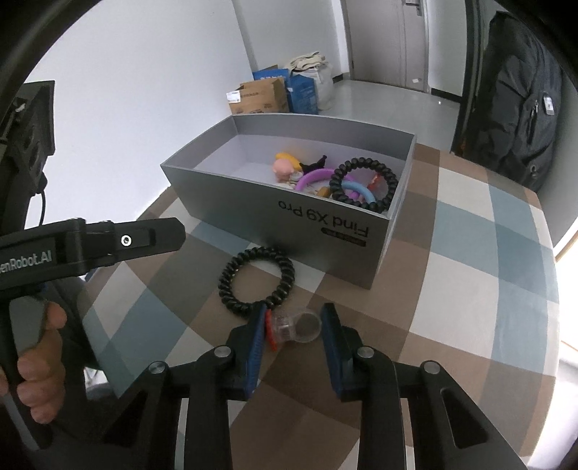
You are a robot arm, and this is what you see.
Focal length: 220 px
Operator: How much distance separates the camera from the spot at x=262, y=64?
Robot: I'd estimate 102.0 cm.
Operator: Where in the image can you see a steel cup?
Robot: I can't tell, because I don't see any steel cup.
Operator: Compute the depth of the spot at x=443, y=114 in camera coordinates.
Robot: Close to 119.7 cm.
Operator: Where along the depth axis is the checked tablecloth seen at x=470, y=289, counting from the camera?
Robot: I'd say 11.5 cm.
